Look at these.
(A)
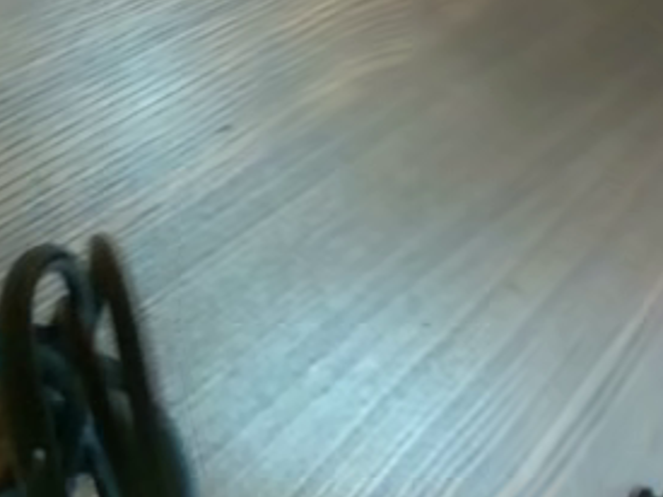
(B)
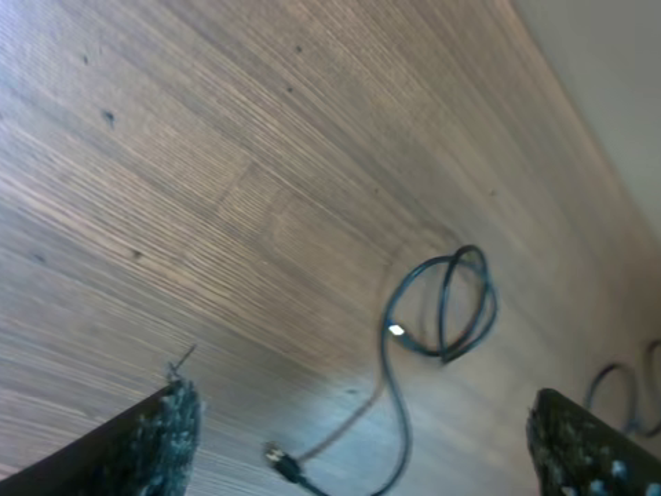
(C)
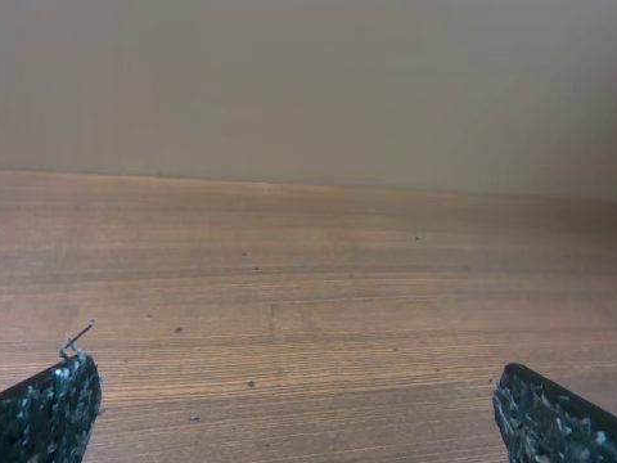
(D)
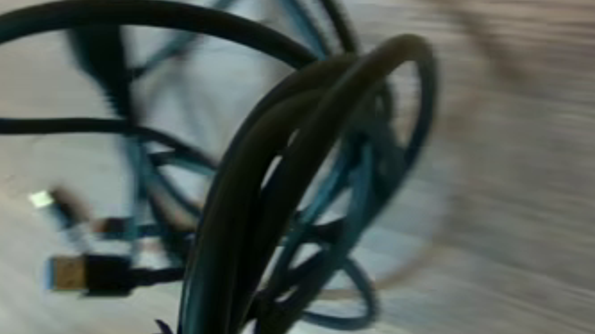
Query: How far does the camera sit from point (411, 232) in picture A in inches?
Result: 13.9 inches
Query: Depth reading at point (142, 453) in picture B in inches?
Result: 3.0 inches
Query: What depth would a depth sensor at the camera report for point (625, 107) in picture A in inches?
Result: 20.1 inches
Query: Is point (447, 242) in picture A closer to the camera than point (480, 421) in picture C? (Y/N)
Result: N
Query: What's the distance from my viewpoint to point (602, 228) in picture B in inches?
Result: 21.0 inches
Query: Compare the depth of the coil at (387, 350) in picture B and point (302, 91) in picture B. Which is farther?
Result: the coil at (387, 350) in picture B
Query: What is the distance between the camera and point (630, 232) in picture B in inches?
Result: 22.4 inches
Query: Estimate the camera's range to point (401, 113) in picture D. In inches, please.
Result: 8.8 inches
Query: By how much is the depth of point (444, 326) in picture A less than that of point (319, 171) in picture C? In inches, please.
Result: 10.7 inches
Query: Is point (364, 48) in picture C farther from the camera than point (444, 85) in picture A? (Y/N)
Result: Y
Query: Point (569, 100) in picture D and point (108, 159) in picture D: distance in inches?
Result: 8.9 inches
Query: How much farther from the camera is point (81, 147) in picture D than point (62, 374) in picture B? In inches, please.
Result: 2.3 inches
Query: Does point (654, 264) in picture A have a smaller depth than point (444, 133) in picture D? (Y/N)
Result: N
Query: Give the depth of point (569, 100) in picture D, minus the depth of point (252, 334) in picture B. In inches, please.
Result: -4.8 inches
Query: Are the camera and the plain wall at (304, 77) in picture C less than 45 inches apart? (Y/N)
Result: Y
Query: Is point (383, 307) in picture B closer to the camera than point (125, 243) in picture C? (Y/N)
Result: Y
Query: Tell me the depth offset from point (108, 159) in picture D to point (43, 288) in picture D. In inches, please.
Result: 3.6 inches
